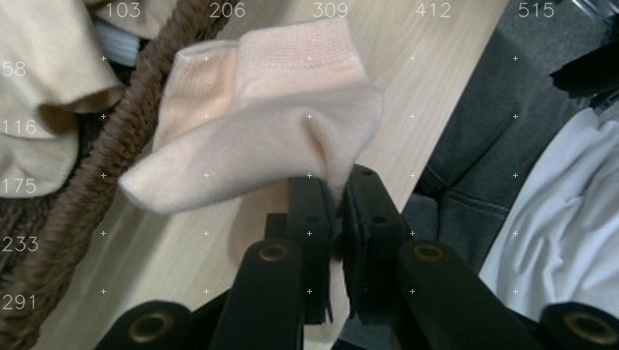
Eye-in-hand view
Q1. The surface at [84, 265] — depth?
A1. 206 mm

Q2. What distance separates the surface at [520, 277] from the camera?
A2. 347 mm

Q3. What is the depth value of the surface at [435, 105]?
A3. 279 mm

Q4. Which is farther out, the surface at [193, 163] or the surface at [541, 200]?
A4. The surface at [541, 200]

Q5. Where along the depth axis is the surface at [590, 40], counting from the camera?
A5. 1213 mm

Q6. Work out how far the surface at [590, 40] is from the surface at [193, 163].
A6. 1509 mm

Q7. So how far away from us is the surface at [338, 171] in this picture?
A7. 113 mm

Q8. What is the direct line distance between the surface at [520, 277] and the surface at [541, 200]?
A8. 77 mm

